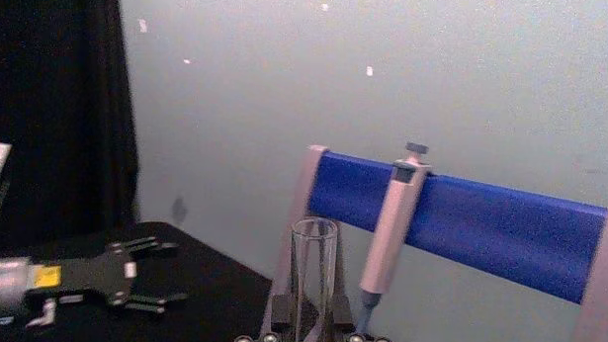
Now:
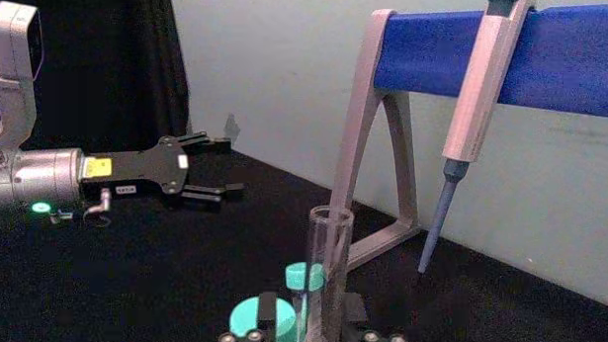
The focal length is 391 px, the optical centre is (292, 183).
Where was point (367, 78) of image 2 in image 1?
[303, 200]
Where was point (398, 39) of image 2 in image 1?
[330, 173]
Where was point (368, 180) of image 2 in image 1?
hidden
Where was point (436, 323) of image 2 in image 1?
out of view
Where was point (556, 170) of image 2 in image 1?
[459, 287]
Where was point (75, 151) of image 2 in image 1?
[25, 261]
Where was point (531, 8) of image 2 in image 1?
[428, 174]
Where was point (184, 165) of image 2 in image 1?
[131, 274]
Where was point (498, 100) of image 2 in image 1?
[405, 242]
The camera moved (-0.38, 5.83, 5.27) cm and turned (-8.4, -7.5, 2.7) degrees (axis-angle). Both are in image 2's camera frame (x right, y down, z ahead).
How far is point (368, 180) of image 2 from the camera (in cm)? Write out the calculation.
Match in image 1: hidden, so can't triangulate
Estimated depth ≈ 58.9 cm
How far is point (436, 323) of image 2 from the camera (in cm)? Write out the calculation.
Match in image 1: out of view, so can't triangulate
Estimated depth ≈ 35.9 cm
